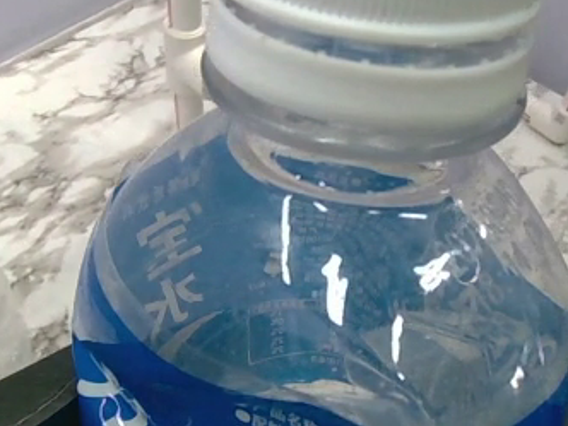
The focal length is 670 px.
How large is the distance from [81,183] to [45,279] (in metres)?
0.11

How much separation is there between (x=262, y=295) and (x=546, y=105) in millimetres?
762

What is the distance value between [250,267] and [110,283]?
1.9 cm

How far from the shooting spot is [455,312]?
0.07 metres

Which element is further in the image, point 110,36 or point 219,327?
point 110,36

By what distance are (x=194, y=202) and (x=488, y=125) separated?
0.03 metres

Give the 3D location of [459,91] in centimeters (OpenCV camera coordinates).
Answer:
(1.6, -1.1, 6.2)

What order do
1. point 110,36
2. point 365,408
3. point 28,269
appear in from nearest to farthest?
point 365,408 → point 28,269 → point 110,36

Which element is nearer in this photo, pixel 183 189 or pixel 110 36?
pixel 183 189

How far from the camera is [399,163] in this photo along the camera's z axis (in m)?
0.07

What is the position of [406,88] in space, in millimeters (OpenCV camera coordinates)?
(11, -11, 61)

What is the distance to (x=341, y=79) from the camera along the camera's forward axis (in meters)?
0.06

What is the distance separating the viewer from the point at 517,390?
0.226ft

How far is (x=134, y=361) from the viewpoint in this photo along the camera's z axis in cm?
7.2

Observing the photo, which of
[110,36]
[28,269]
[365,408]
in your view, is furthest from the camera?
[110,36]

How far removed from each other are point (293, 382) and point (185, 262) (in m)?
0.02

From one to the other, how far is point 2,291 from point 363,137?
38.3 cm

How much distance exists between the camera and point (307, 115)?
2.52 inches

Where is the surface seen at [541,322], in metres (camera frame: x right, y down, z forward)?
(0.029, 0.013, 0.075)

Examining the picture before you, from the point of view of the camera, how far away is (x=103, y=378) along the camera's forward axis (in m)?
0.07

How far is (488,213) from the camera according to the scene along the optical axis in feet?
0.25

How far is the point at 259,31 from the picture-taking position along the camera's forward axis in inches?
2.42

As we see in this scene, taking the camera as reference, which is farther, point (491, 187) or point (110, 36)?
point (110, 36)
